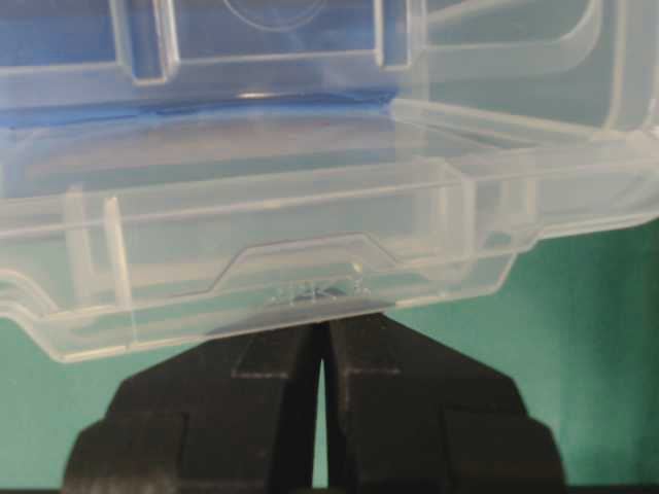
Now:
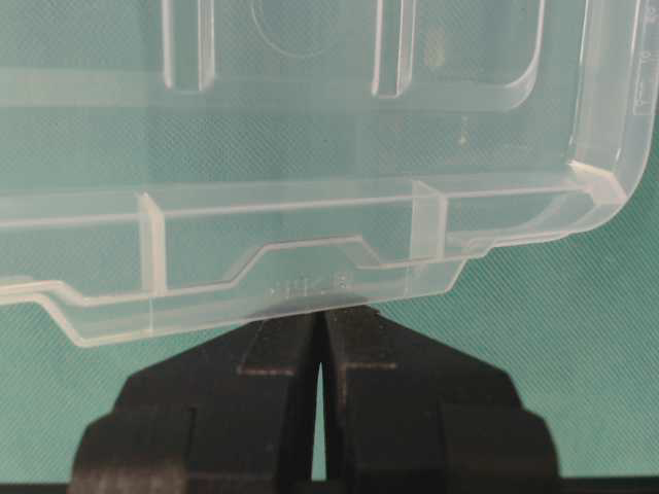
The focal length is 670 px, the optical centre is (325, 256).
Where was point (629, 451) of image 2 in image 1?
out of view
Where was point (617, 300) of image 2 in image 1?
out of view
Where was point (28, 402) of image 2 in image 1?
out of view
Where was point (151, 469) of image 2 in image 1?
on the gripper
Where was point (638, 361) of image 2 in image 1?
out of view
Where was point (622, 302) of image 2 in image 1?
out of view
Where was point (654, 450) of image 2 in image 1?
out of view
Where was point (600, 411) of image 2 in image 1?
out of view
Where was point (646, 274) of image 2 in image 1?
out of view
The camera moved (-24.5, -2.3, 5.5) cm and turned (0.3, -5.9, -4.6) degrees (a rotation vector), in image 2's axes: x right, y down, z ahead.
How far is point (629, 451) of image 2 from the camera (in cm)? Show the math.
Same point in image 1: out of view, so can't triangulate
Depth ≈ 24.1 cm
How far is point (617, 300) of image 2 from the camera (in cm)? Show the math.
Same point in image 1: out of view, so can't triangulate
Depth ≈ 22.6 cm
